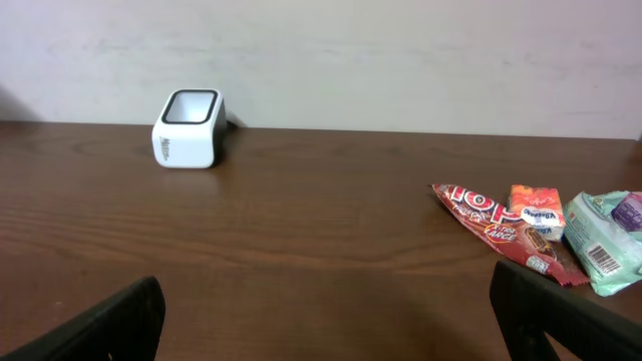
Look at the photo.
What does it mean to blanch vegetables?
Boil them briefly, then cool them quickly.

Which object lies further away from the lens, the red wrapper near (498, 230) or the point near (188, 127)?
the point near (188, 127)

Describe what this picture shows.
A white device sits on the left of a dark wooden surface against a pale wall, with several colourful packets grouped on the right and black gripper fingers at the lower edges.

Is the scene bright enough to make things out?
Yes, the lighting is even enough to see everything clearly.

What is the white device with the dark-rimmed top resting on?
It is resting on the brown wooden table.

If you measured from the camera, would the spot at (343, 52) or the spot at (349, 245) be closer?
the spot at (349, 245)

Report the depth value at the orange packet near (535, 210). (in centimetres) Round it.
about 36 centimeters

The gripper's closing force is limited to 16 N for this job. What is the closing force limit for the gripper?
The closing force limit is 16 N.

